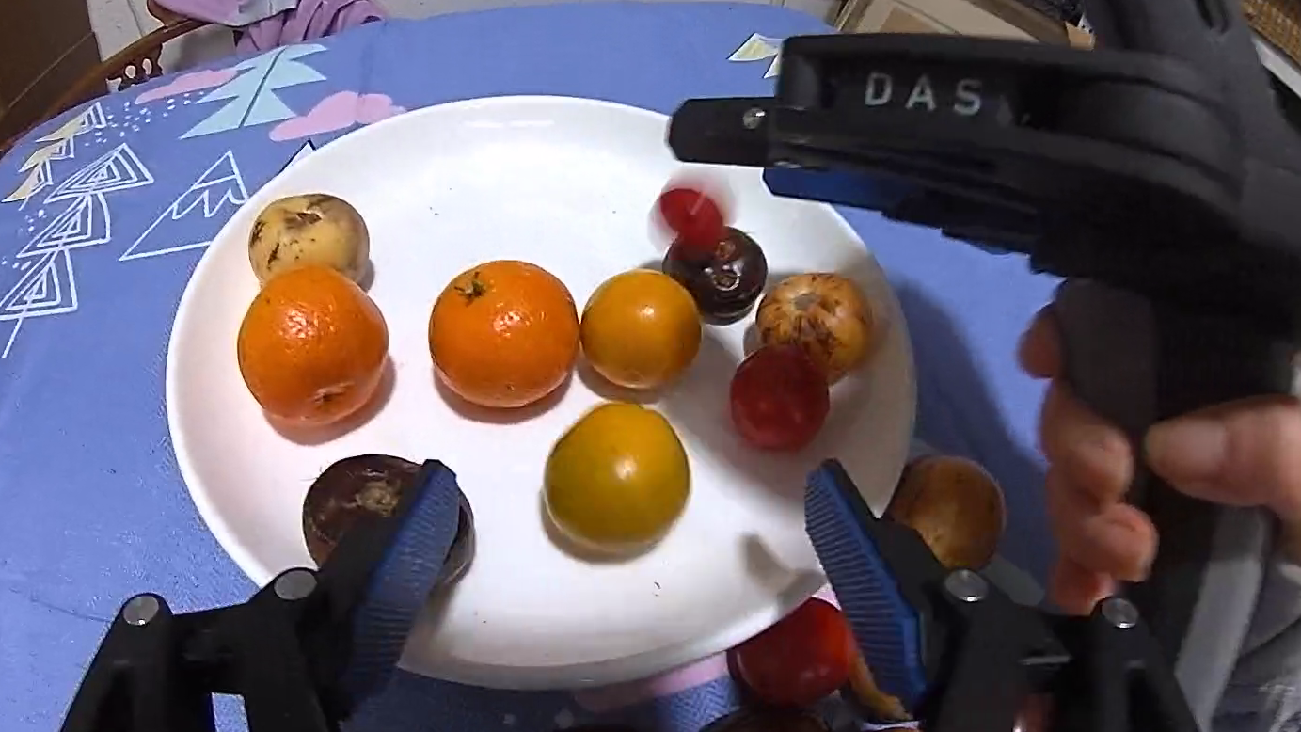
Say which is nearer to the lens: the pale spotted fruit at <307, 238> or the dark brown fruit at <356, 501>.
The dark brown fruit.
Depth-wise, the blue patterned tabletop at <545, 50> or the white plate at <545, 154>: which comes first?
The white plate.
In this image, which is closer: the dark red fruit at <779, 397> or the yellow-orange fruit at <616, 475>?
The yellow-orange fruit.
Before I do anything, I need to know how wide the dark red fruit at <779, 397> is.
About 3.1 cm.
